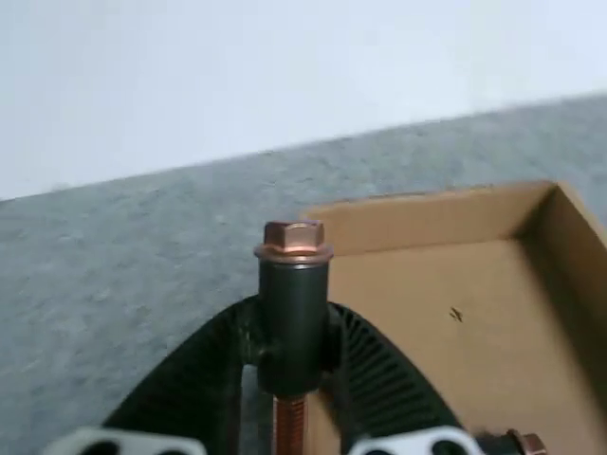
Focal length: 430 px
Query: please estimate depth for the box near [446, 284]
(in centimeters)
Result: Looks like 24.8 centimeters.
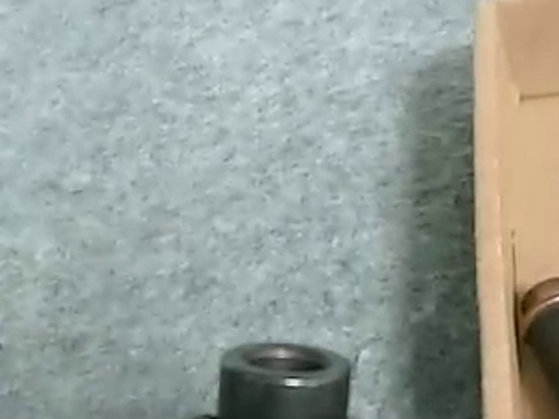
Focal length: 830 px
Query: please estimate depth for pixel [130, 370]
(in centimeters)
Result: Looks like 23.8 centimeters.
